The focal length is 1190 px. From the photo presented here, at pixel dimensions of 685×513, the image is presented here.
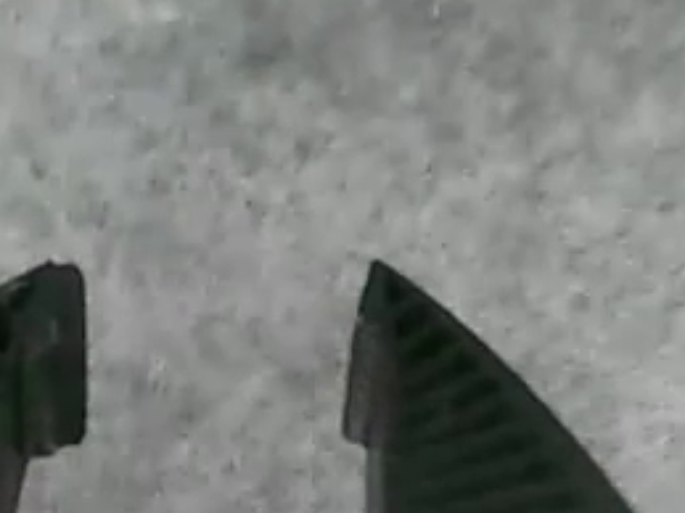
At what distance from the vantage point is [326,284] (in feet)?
0.52

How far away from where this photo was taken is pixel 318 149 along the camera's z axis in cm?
14.9

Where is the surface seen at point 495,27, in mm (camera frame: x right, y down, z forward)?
(18, -27, 143)

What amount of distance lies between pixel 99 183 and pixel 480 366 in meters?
0.06

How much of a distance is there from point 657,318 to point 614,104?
3.2 cm

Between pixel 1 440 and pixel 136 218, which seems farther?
pixel 136 218

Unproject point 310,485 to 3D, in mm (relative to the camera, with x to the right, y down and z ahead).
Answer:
(-5, 32, 175)

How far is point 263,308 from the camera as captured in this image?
0.16 meters

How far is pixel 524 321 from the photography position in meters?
0.17

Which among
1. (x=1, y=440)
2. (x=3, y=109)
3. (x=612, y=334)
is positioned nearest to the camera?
(x=1, y=440)

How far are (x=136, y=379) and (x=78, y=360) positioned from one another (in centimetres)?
4.1

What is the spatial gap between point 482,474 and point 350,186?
0.06m

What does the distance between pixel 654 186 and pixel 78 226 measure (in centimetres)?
7.3

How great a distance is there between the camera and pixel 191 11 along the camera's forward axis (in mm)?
137

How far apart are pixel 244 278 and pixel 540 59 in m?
0.05

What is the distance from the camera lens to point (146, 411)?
16.6cm

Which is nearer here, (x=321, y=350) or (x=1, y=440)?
(x=1, y=440)

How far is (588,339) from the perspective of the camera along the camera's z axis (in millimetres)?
168

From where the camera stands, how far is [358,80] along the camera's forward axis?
5.70 inches

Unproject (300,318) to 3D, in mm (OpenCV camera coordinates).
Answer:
(-6, 8, 161)

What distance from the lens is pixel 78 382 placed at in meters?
0.12

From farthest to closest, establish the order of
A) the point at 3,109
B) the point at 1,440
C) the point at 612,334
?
the point at 612,334
the point at 3,109
the point at 1,440
